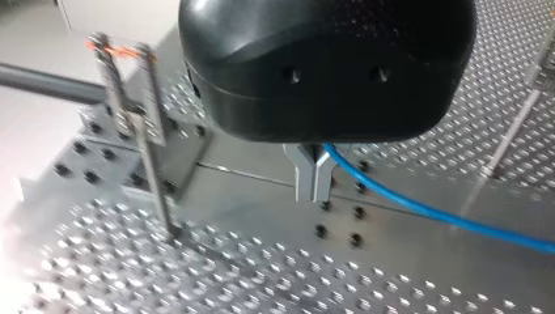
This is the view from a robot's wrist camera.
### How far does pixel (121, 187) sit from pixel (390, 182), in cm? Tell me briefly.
The distance is about 25.3 centimeters.

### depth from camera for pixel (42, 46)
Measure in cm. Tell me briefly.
It's roughly 176.4 centimeters from the lens.

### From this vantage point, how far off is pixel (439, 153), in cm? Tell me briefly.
Approximately 42.4 centimeters.

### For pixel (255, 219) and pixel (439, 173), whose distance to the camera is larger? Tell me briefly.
Pixel (439, 173) is farther.

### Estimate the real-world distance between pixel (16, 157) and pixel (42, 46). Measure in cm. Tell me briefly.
Roughly 69.3 centimeters in a straight line.

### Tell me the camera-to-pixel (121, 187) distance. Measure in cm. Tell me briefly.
Maybe 35.9 centimeters.

